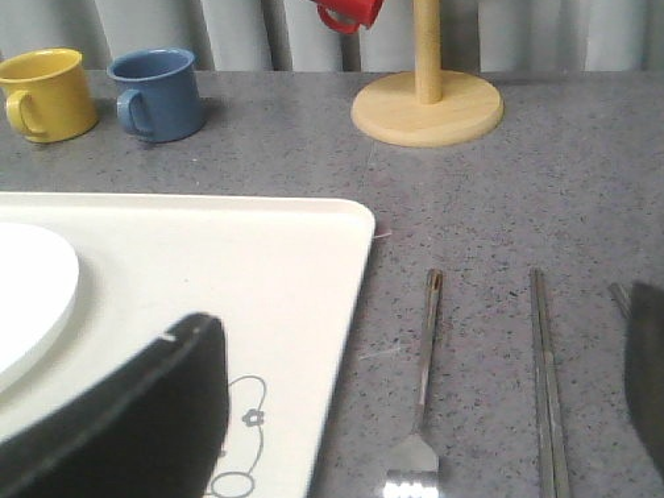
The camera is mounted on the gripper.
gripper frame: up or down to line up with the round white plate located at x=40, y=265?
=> down
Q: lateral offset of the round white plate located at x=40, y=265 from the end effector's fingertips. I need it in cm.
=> left by 26.0
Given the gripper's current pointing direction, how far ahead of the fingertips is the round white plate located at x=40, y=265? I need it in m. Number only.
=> 0.293
